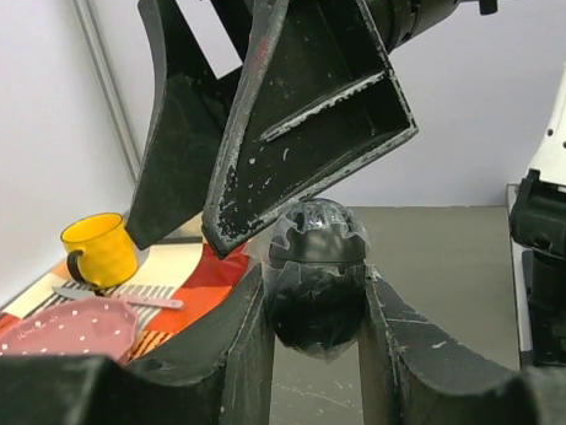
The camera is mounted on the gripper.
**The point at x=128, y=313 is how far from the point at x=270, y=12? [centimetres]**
Looks like 54.1 cm.

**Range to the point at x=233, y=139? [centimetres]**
About 14.5 cm.

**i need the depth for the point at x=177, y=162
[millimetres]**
223 mm from the camera.

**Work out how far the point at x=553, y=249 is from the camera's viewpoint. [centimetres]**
The camera is 43.3 cm from the point at x=553, y=249.

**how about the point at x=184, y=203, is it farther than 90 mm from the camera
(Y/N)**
Y

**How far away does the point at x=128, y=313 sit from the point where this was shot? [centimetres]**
About 61.6 cm from the camera.

